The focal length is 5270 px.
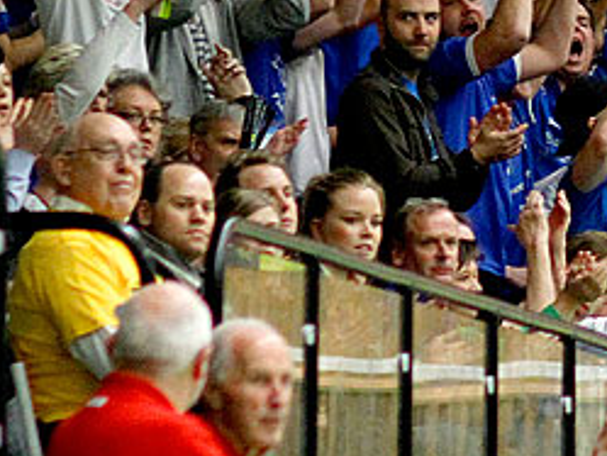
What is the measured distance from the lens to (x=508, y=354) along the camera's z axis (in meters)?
13.1

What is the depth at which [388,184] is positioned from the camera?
15915 millimetres

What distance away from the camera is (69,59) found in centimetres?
1390

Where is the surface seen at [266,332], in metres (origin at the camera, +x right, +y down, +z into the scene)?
(-0.07, 0.19, 9.59)

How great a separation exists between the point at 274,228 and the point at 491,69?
7191 millimetres

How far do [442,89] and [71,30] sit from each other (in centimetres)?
243

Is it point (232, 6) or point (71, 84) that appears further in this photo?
point (232, 6)

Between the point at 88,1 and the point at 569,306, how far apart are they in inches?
75.6

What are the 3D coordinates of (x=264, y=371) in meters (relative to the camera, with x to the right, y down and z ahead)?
(-0.07, 0.26, 9.40)

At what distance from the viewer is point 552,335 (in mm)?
13516

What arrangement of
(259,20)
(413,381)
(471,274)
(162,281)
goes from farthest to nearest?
(259,20)
(471,274)
(413,381)
(162,281)

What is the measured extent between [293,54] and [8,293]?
27.3 ft

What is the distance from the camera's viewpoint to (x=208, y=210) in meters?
11.5

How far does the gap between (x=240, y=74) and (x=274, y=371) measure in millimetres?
6921

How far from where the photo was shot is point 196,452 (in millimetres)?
8904

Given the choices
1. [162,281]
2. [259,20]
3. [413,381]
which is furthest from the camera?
[259,20]

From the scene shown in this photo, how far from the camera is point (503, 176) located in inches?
720

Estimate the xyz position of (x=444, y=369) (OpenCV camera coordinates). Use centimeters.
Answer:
(34, 34, 1251)

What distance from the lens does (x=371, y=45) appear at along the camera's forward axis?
1929cm

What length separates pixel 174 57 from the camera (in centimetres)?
1763

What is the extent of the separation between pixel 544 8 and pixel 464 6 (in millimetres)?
1467

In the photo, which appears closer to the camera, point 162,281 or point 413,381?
point 162,281

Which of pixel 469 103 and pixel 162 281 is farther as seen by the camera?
pixel 469 103
